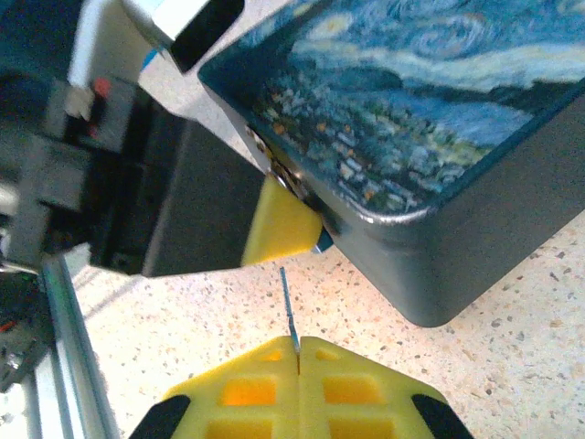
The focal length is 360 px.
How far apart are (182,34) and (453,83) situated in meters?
0.10

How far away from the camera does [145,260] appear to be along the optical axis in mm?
129

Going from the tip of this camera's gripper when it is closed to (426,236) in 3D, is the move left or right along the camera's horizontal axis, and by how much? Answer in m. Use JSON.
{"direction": "right", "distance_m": 0.033}

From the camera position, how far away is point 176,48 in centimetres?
13.9

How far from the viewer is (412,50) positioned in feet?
0.42

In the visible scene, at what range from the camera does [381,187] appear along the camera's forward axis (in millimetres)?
95

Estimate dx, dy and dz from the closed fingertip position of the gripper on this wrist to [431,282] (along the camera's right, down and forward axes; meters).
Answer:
(0.045, -0.015, 0.026)

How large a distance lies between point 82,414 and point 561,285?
0.32 m

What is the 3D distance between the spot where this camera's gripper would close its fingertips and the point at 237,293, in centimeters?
15.1

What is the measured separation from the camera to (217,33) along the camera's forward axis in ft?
0.52

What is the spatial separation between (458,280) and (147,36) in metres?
0.15

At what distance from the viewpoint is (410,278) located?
118 millimetres

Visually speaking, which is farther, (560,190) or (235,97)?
(235,97)

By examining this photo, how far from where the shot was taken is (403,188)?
0.305 ft

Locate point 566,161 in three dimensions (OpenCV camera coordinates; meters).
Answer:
(0.086, -0.020, 0.112)

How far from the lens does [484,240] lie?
11.8 cm

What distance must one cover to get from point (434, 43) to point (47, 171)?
133 millimetres

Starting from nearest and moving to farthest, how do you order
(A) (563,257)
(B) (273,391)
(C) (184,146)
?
(B) (273,391) < (C) (184,146) < (A) (563,257)

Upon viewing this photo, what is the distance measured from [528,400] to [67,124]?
0.19 meters

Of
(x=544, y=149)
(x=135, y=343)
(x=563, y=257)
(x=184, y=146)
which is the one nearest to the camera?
(x=544, y=149)

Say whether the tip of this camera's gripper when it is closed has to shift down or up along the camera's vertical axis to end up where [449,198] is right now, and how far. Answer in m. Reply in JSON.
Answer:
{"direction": "up", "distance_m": 0.041}

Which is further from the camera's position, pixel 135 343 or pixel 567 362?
pixel 135 343

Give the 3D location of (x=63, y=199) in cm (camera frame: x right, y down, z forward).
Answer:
(-6.8, -0.7, 10.4)

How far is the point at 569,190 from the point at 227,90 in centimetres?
15.0

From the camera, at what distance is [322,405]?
0.197ft

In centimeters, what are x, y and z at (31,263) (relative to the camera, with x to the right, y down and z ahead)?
(-7.7, 1.2, 10.4)

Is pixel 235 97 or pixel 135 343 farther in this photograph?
pixel 135 343
